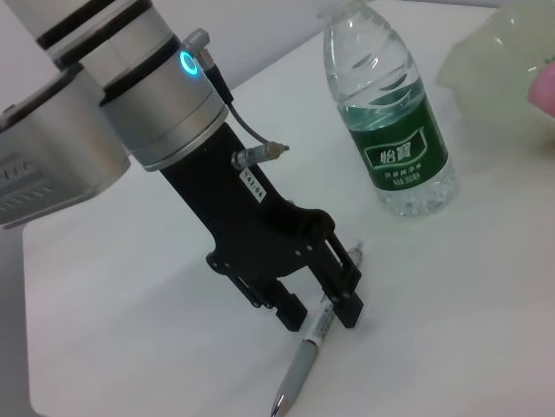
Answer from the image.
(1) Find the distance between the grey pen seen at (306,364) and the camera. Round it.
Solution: 0.37m
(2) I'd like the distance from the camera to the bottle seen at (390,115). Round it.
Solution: 0.39m
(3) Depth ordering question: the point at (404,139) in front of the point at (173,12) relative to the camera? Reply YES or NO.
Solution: YES
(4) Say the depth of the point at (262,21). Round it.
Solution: 0.86m
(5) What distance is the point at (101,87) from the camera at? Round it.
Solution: 0.27m
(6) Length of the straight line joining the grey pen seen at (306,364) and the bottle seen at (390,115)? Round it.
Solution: 0.17m
